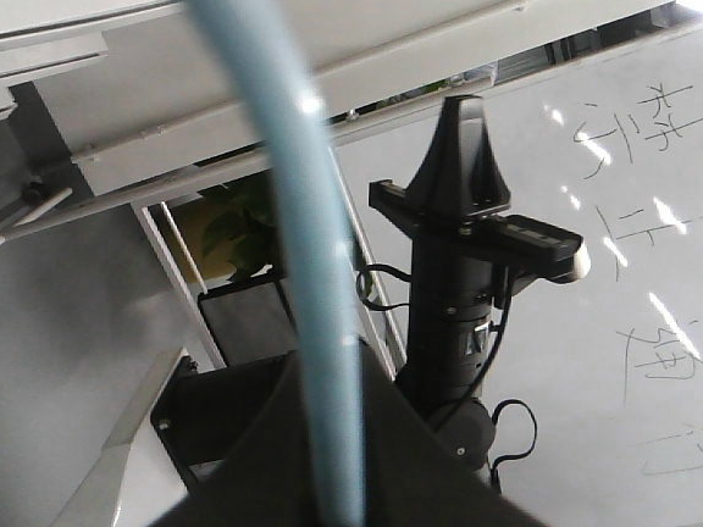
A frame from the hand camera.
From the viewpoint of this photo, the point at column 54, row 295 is 1271mm away.
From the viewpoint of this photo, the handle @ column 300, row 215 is 55mm away.
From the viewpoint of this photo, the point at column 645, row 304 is 1137mm away.
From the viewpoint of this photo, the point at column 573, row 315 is 1154mm away.
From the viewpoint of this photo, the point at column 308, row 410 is 75mm away.
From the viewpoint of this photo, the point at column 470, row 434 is 455mm away.
